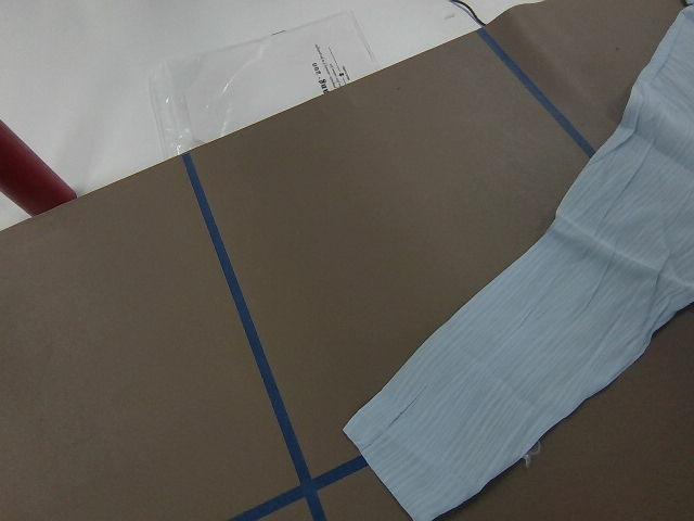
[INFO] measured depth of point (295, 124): 60.2 cm.
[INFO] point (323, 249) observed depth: 52.3 cm.
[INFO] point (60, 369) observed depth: 49.3 cm.
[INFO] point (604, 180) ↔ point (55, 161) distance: 74.8 cm.
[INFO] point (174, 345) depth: 49.2 cm.
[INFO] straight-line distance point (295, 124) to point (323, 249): 17.5 cm.
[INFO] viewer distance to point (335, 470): 42.5 cm.
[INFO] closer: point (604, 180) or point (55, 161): Point (604, 180).
